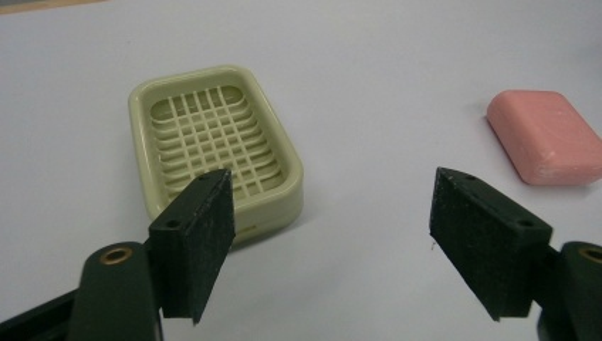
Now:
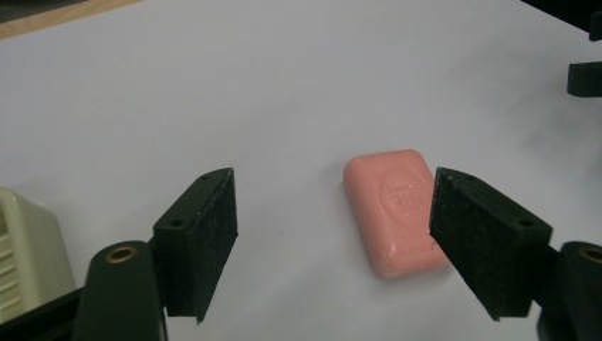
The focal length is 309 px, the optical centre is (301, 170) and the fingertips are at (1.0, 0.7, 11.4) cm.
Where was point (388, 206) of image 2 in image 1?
[543, 125]
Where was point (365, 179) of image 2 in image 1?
[518, 105]
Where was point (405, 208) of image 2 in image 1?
[558, 128]
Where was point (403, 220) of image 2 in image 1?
[559, 136]
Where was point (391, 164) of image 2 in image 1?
[539, 98]
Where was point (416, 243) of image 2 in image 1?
[574, 151]
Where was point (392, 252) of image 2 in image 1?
[551, 155]
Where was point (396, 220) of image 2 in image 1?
[553, 135]
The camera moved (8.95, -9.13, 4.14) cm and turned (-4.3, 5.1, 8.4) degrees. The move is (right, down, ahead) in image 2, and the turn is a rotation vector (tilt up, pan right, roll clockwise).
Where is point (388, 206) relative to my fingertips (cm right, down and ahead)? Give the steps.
Same point in image 1: (543, 125)
Lens distortion: small
Without the rotation = (543, 125) rotated by (4.3, -5.1, -8.4) degrees = (495, 73)
Parallax in y = 73 − 206 = -133 px
Pixels from centre = 73 − 170 = -97 px
Depth = (focal length × move down − pixels from centre × move ahead) / parallax = (309 × (-9.13) − (-97) × 4.14) / (-133) = (-2821.17 − (-401.58)) / (-133) = -2419.59 / (-133) = 18.2 cm
Right of the camera = (x − centre x) × depth / focal length = (388 − 301) × 18.2 / 309 = 5.1 cm
Down from the camera = (y − centre y) × depth / focal length = (206 − 170) × 18.2 / 309 = 2.1 cm
Offset = (right, down, depth) − fingertips = (5.1, 2.1, 18.2) − (1.0, 0.7, 11.4) = (4.1, 1.4, 6.8) cm
If I closed now, would that point be between the fingertips? no
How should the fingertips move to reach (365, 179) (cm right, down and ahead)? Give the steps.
Same point in image 1: (518, 105)
Lens distortion: small
Without the rotation = (518, 105) rotated by (4.3, -5.1, -8.4) degrees = (471, 56)
Parallax in y = 56 − 179 = -123 px
Pixels from centre = 56 − 170 = -114 px
Depth = (focal length × move down − pixels from centre × move ahead) / parallax = (309 × (-9.13) − (-114) × 4.14) / (-123) = (-2821.17 − (-471.96)) / (-123) = -2349.21 / (-123) = 19.1 cm
Right of the camera = (x − centre x) × depth / focal length = (365 − 301) × 19.1 / 309 = 4.0 cm
Down from the camera = (y − centre y) × depth / focal length = (179 − 170) × 19.1 / 309 = 0.6 cm
Offset = (right, down, depth) − fingertips = (4.0, 0.6, 19.1) − (1.0, 0.7, 11.4) = (3.0, -0.1, 7.7) cm
If I closed now, would that point be between the fingertips? no
